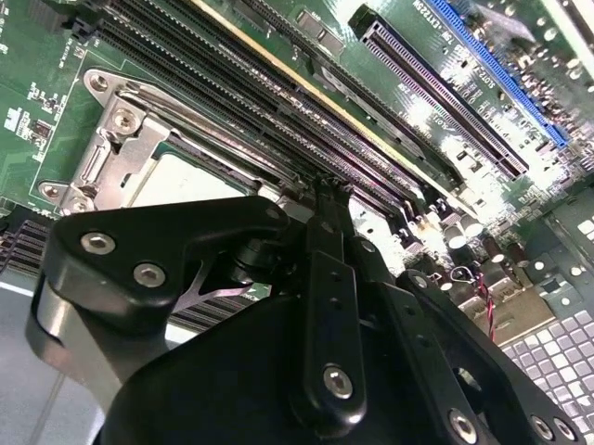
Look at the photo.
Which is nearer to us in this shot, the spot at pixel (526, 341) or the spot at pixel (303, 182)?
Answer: The spot at pixel (303, 182)
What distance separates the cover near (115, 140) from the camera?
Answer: About 13.2 cm
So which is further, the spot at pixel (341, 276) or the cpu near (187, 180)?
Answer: The cpu near (187, 180)
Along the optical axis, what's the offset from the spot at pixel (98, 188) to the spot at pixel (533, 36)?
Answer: About -7.8 cm
